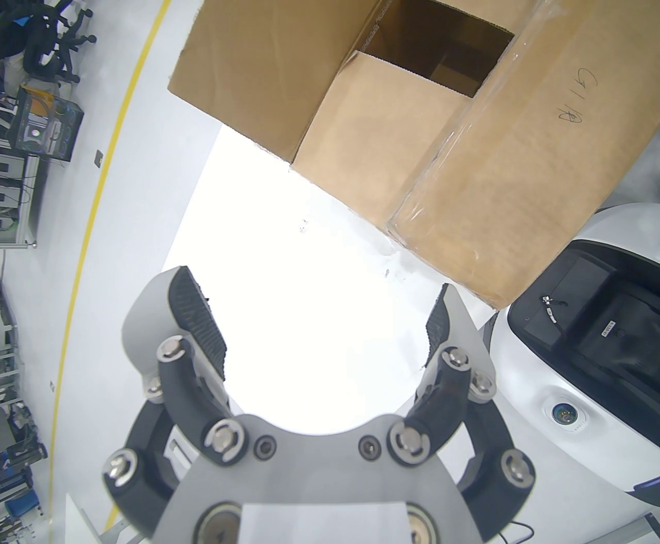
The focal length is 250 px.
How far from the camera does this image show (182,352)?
76mm

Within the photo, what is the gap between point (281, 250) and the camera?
462 mm

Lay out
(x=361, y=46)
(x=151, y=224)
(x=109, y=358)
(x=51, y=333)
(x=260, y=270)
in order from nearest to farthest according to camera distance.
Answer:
(x=361, y=46), (x=260, y=270), (x=151, y=224), (x=109, y=358), (x=51, y=333)

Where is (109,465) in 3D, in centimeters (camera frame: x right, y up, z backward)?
(-5.8, -5.2, -6.1)

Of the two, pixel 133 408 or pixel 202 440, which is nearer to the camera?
pixel 202 440

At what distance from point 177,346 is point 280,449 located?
45mm

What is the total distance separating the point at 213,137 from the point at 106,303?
162.3cm

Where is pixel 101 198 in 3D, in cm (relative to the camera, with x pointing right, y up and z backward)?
(-170.6, 58.6, -182.3)

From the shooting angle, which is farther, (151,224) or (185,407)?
(151,224)

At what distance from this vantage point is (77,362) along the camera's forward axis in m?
2.240

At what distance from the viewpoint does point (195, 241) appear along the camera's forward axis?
55.3cm

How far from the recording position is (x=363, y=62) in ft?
0.709

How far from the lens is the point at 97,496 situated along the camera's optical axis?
2.398 metres

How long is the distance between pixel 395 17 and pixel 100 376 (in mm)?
2960

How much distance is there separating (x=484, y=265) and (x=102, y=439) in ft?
11.039

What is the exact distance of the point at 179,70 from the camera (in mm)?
212

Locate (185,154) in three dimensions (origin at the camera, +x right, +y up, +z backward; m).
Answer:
(-0.796, 0.699, -1.409)

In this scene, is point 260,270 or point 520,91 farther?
point 260,270

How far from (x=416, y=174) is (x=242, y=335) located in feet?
1.478

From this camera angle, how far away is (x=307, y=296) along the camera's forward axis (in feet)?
1.471

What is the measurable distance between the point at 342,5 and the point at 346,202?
18.9cm

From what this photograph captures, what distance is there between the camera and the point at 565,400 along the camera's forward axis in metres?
0.485

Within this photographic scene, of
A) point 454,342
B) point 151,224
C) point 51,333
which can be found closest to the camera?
point 454,342
